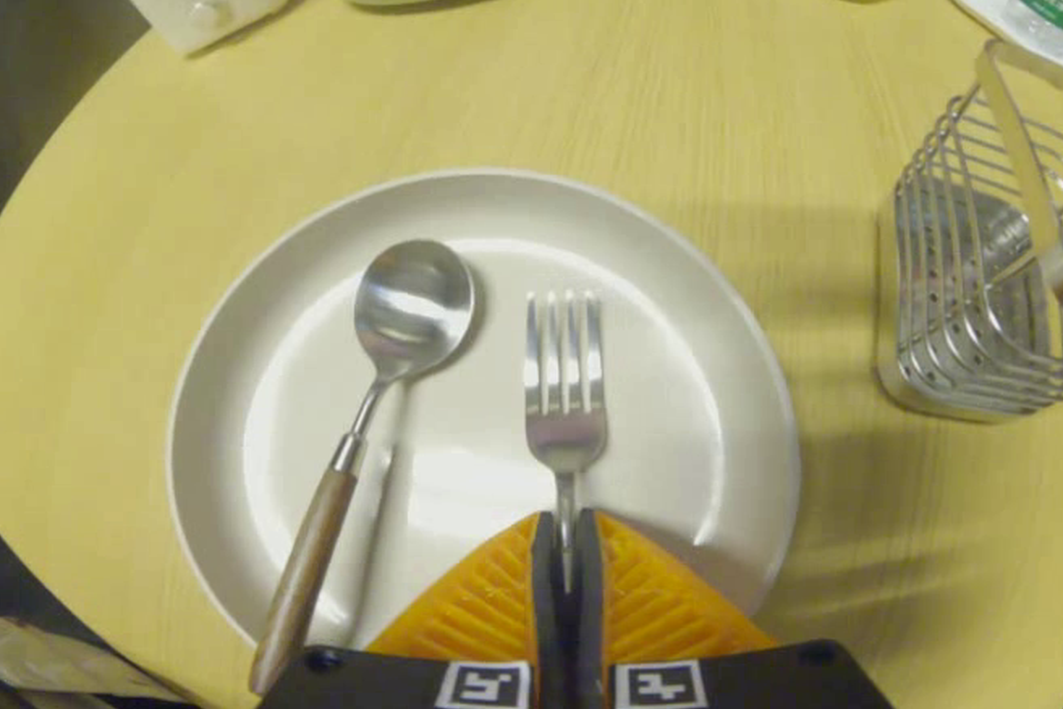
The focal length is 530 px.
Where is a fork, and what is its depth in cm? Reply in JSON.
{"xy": [567, 366], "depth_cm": 18.4}
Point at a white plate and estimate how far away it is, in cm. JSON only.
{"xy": [696, 475], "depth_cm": 16.8}
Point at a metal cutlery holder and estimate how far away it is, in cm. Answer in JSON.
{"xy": [1020, 329], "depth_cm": 16.9}
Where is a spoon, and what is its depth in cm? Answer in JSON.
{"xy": [415, 297], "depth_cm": 18.9}
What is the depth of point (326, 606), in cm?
15.7
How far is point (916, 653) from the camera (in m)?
0.130
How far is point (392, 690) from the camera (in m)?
0.057
